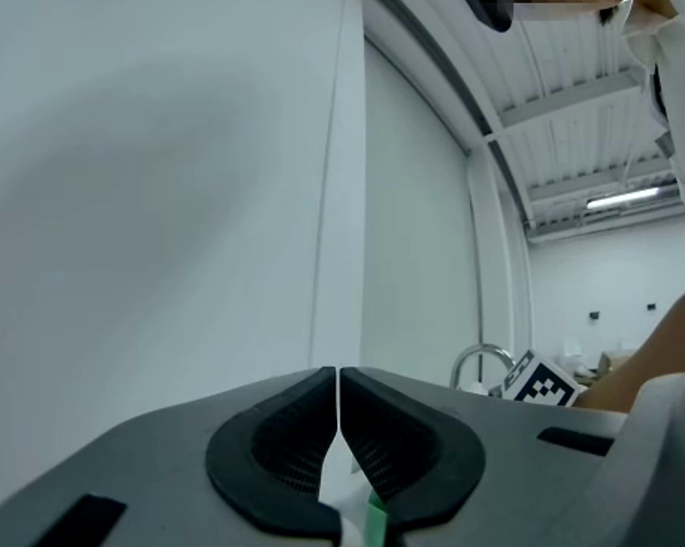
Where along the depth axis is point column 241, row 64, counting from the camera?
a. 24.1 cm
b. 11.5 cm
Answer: a
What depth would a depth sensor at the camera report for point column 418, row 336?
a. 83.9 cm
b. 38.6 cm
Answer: a
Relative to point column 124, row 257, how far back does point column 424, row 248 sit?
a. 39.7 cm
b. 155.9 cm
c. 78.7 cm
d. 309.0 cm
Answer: c
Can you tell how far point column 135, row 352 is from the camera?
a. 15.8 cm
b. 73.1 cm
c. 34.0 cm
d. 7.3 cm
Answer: a
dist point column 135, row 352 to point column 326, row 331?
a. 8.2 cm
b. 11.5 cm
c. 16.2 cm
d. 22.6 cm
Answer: d
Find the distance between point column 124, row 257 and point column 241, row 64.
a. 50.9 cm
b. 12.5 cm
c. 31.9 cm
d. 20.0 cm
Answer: c
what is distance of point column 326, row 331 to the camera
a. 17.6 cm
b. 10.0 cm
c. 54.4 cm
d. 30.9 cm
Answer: d
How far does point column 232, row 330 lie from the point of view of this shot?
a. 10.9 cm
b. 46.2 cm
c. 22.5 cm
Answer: c
